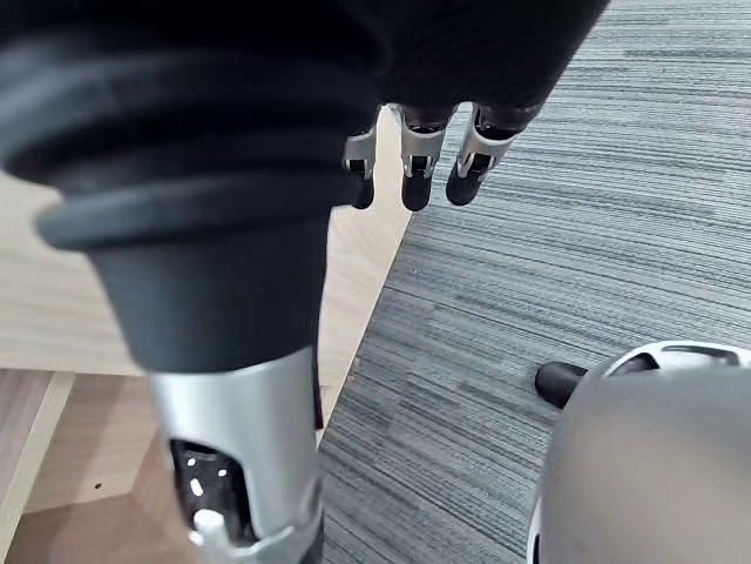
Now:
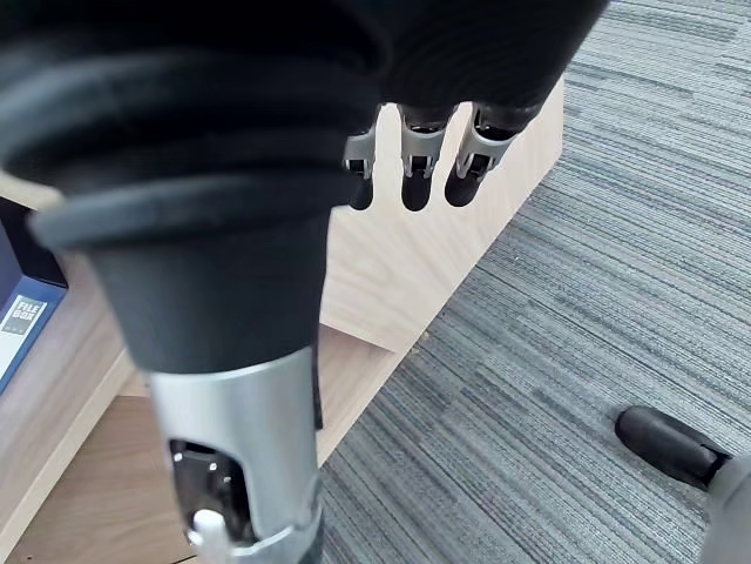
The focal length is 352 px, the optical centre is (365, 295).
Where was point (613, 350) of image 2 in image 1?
[511, 330]
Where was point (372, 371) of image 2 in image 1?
hidden
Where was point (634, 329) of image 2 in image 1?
[523, 307]
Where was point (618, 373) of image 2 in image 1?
[521, 348]
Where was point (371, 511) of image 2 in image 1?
[346, 546]
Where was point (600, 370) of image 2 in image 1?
[506, 350]
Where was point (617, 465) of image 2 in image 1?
[543, 431]
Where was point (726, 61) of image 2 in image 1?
hidden
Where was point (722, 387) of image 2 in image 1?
[606, 337]
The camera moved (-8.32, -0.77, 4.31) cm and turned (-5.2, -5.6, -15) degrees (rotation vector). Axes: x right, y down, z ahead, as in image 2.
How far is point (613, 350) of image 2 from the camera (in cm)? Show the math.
Match in image 1: (511, 330)
Lens distortion: small
Without the rotation = (511, 330) rotated by (5.2, 5.6, 15) degrees = (540, 342)
Shift in x = 540 - 613 = -73 px
Pixels from centre = 540 - 365 = 175 px
Depth = (focal length * move right - pixels from centre * move ahead) / shift = (352 * (-8.32) - 175 * 4.31) / (-73) = (-2928.64 - 754.25) / (-73) = -3682.89 / (-73) = 50.5 cm
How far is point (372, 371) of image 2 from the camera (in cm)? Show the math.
Match in image 1: hidden, so can't triangulate
Depth ~ 61.4 cm
